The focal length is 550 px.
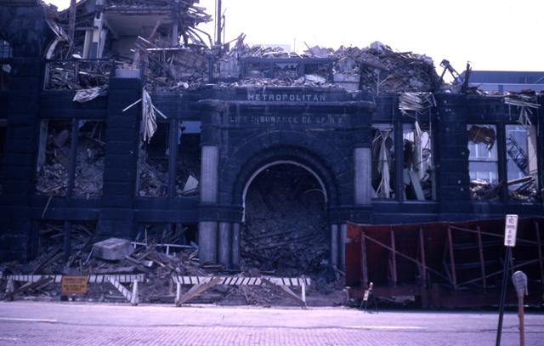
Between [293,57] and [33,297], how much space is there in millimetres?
13879

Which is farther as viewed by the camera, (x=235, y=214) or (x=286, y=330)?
(x=235, y=214)

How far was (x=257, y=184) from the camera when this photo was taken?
77.9 ft

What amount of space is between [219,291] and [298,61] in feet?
34.0

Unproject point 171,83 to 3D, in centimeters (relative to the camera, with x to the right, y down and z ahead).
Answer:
(-440, -390, 2391)

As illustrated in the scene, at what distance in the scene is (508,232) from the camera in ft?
31.5

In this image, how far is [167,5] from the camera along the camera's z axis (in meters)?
31.9

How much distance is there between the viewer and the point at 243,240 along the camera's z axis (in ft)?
73.7

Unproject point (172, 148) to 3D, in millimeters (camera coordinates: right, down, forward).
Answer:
(-4080, -1007, 22375)

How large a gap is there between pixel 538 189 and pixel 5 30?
2318cm

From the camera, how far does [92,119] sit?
74.8 ft

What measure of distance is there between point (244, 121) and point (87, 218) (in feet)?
24.1

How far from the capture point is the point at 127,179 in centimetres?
2164

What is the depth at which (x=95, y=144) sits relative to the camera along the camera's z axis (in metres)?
23.6

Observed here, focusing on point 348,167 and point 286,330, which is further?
point 348,167

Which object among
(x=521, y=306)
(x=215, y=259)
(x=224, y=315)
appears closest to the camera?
(x=521, y=306)

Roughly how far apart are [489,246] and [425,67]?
9.47 m

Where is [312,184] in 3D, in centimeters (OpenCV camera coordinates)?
(175, 52, 2378)

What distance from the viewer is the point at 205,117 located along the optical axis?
21375mm

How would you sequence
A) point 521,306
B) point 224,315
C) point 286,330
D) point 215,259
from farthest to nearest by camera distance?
point 215,259 → point 224,315 → point 286,330 → point 521,306

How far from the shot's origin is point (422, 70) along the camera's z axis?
2381 centimetres

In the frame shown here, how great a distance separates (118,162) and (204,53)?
25.2 feet

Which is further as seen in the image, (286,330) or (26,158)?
(26,158)
